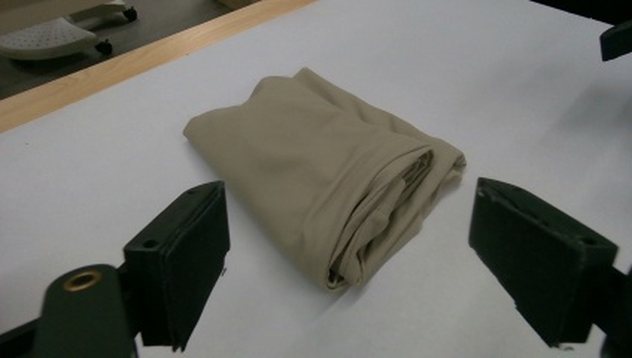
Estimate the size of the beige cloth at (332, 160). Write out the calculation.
Real size ≈ 16.6 cm
Edges: (260, 83), (407, 240)
Size in the image = √((407 - 260)² + (240 - 83)²) = 215 px
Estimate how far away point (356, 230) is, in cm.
17.6
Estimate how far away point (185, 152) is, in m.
0.264
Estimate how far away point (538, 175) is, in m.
0.243
